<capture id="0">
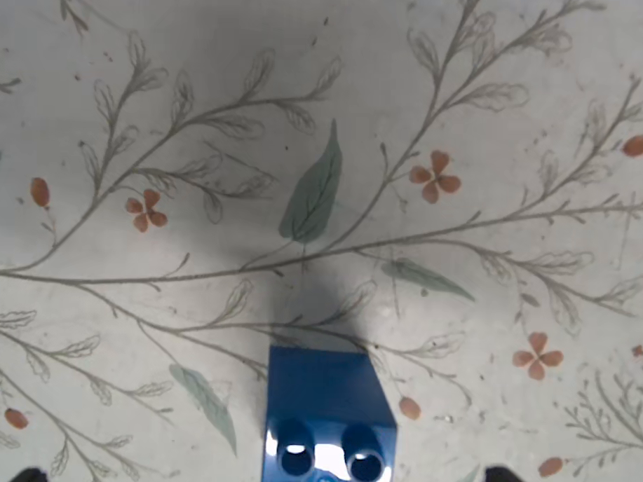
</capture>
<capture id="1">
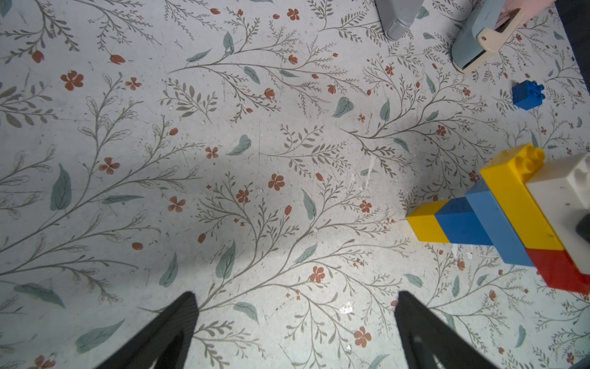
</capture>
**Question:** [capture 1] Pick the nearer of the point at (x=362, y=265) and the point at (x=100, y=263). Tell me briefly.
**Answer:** Going with the point at (x=100, y=263).

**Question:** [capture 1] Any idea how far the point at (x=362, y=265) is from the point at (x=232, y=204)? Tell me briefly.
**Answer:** Just about 15 cm.

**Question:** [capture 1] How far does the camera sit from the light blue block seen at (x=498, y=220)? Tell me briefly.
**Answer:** Maybe 16 cm.

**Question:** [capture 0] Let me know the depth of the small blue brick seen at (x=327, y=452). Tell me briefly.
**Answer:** 12 cm, roughly.

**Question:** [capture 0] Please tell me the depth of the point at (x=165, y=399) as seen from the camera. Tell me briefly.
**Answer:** Roughly 15 cm.

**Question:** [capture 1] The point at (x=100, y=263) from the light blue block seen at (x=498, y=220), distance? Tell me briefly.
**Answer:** It's about 31 cm.

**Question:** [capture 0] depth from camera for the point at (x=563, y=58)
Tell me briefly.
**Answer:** It's about 14 cm away.

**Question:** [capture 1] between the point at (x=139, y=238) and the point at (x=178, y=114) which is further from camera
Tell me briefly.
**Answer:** Probably the point at (x=178, y=114).

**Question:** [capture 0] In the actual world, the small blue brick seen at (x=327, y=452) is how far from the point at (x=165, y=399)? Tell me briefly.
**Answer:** It comes to 6 cm.

